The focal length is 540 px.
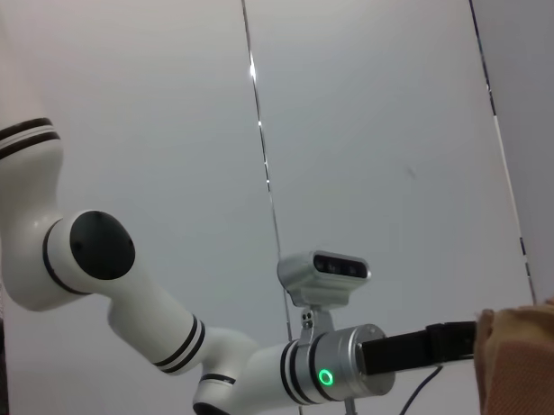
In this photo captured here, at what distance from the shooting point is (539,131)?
0.84m

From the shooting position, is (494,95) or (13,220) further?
(494,95)

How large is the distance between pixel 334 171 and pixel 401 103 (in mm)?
169

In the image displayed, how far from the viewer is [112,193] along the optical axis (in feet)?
2.72

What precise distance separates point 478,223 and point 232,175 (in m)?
0.41

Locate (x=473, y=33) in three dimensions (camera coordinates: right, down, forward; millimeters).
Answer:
(345, -306, 968)

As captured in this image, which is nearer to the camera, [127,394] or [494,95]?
[127,394]

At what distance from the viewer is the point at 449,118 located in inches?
36.83

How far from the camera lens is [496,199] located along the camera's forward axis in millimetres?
920

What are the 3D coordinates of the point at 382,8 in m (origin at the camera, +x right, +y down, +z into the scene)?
(0.184, -0.348, 0.961)

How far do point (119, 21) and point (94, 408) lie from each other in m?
0.59

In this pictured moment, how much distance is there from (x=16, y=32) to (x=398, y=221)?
2.201 feet

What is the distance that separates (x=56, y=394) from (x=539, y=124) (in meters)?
0.81

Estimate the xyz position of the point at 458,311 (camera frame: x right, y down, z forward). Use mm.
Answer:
(292, 168, 878)

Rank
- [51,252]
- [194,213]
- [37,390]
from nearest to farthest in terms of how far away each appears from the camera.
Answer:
[51,252], [37,390], [194,213]

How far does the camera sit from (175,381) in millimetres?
777

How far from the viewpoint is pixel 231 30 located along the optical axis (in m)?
0.92

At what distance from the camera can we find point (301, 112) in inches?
35.67

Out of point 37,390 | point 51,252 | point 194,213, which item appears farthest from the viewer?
point 194,213

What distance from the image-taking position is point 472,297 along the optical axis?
2.905 ft

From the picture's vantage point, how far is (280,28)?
3.053ft

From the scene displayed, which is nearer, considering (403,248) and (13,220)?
(13,220)

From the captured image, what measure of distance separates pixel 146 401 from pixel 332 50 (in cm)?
62.9
